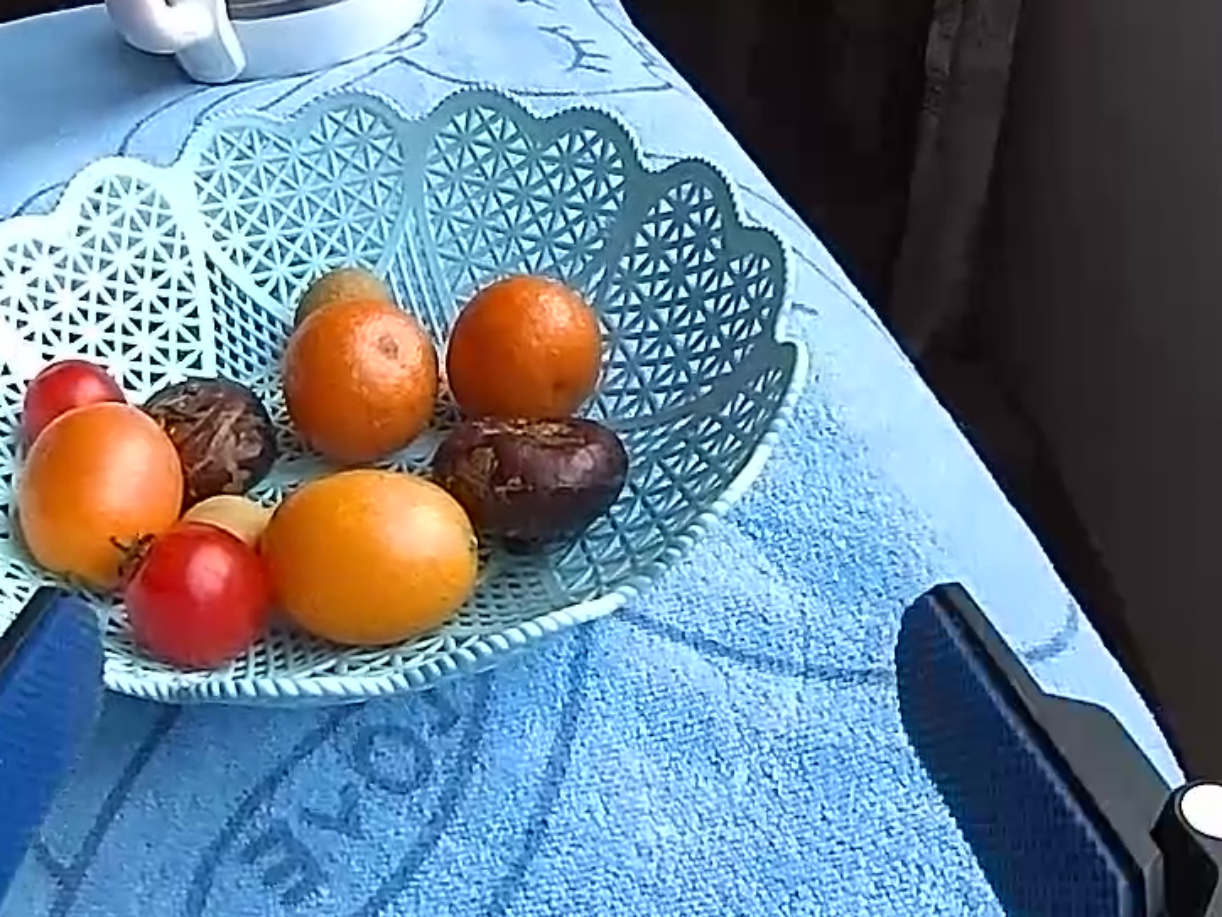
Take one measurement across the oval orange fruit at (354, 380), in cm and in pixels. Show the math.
Actual size ≈ 3.7 cm
Edge pixels: (282, 380), (436, 380)
Apparent size = 436 - 282 = 154 px
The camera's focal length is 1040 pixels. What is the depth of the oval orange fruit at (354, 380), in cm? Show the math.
Depth = focal length * actual size / apparent size = 1040 * 3.7 / 154 = 25.0 cm
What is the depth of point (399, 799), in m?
0.18
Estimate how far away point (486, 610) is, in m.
0.22
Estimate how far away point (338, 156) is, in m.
0.32
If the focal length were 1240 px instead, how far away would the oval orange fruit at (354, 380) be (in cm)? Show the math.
Depth = focal length * actual size / apparent size = 1240 * 3.7 / 154 = 29.8 cm
